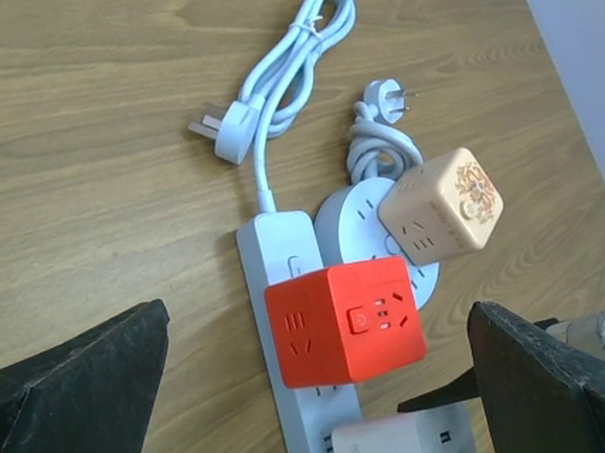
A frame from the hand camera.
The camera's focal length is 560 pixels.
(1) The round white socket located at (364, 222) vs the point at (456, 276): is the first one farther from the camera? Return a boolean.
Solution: False
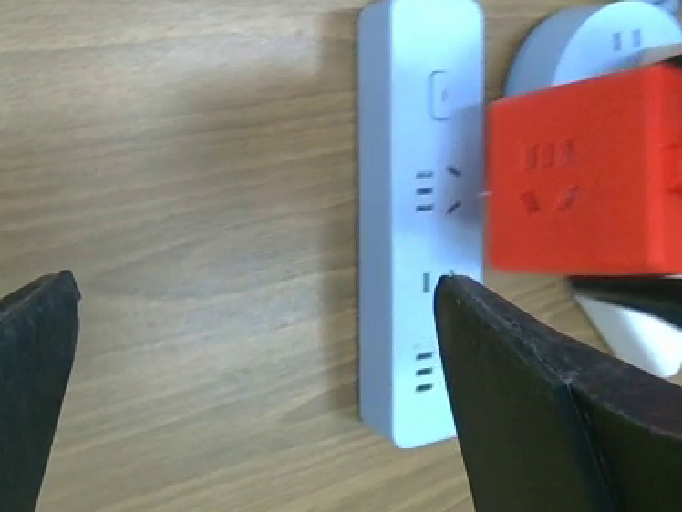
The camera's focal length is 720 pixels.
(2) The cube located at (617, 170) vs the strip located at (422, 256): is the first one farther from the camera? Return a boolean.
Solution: False
